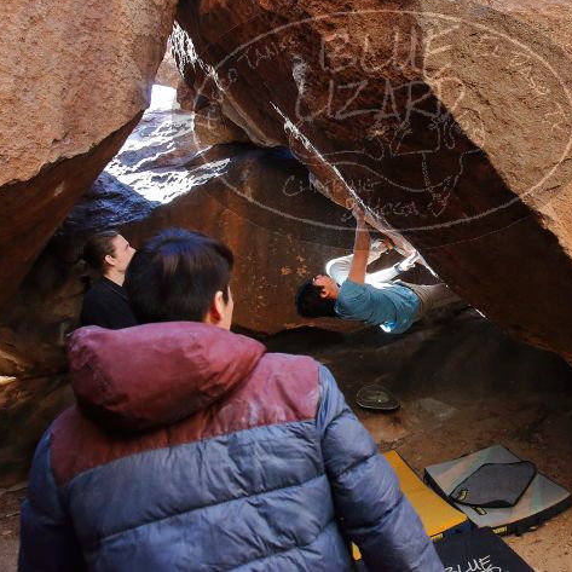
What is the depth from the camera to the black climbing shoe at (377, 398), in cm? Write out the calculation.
Edge pixels: (355, 395), (400, 404)
Actual size across the view ≈ 23.1 cm
Apparent size = sqrt((400 - 355)^2 + (404 - 395)^2) = 46 px
Focal length ≈ 660 px
Distance = focal length * actual size / apparent size = 660 * 23.1 / 46 = 331.4 cm
